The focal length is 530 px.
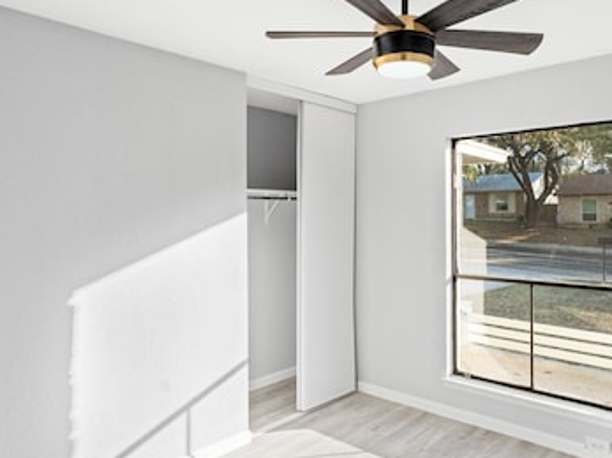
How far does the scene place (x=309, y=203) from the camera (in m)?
4.15

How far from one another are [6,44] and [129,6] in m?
0.60

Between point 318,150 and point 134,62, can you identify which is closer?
point 134,62

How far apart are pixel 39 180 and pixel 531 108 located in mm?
2931

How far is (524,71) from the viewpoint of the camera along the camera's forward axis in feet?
11.2

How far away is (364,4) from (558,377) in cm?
284

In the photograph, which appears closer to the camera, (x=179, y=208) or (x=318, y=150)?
(x=179, y=208)

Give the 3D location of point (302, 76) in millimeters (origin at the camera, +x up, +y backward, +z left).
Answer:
(1060, -3656, 11)

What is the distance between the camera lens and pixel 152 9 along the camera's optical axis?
256cm

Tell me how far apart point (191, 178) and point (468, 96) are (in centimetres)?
204

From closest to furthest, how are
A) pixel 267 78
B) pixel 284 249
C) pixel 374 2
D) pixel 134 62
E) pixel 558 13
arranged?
pixel 374 2 < pixel 558 13 < pixel 134 62 < pixel 267 78 < pixel 284 249

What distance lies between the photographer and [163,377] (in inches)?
125

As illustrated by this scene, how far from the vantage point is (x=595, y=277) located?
3.21 meters

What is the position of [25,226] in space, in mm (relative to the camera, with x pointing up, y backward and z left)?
(17, -2634, 1303)

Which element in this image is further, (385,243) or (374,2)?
(385,243)

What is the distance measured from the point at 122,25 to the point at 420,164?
230 centimetres

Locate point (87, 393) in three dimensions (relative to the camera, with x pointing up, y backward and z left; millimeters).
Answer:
(-840, -2864, 1102)

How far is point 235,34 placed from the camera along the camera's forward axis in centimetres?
284

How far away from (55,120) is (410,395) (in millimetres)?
3146

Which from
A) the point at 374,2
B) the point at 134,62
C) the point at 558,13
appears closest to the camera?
the point at 374,2

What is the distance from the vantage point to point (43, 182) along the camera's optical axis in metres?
2.69

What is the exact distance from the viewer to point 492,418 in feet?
12.1

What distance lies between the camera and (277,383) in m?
4.83
